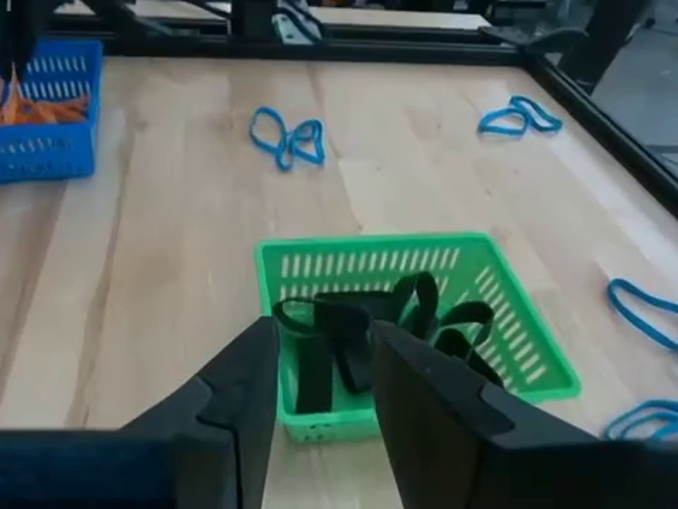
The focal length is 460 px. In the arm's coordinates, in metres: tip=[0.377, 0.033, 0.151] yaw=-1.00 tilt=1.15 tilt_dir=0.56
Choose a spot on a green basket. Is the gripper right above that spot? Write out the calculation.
Green basket: at (341, 263)
Spot straight below the gripper: below the picture
Gap right in the picture ≈ 0.026 m
Gap up in the picture ≈ 0.137 m
Picture right, in the arm's axes = (cos(yaw), sin(yaw)) = (cos(-1.00), sin(-1.00)) = (0.540, -0.841)
Picture up, in the arm's axes = (-sin(yaw), cos(yaw)) = (0.841, 0.540)
Move = gap right × picture right + gap up × picture up = 0.026 × (0.540, -0.841) + 0.137 × (0.841, 0.540) = (0.129, 0.052) m
Target = tip + move = (0.377, 0.033) + (0.129, 0.052) = (0.506, 0.085) m
Length of the move = √(0.129² + 0.052²) = 0.139 m
Lined up (within 0.02 m)? 0.139 ≥ 0.02, so no
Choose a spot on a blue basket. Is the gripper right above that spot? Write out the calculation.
Blue basket: at (10, 153)
Spot straight below the gripper: below the picture
Gap right in the picture ≈ -0.219 m
Gap up in the picture ≈ 0.235 m
Picture right, in the arm's axes = (cos(yaw), sin(yaw)) = (cos(-1.00), sin(-1.00)) = (0.540, -0.841)
Picture up, in the arm's axes = (-sin(yaw), cos(yaw)) = (0.841, 0.540)
Move = gap right × picture right + gap up × picture up = -0.219 × (0.540, -0.841) + 0.235 × (0.841, 0.540) = (0.079, 0.311) m
Target = tip + move = (0.377, 0.033) + (0.079, 0.311) = (0.456, 0.344) m
Length of the move = √(0.079² + 0.311²) = 0.321 m
Lined up (within 0.02 m)? 0.321 ≥ 0.02, so no
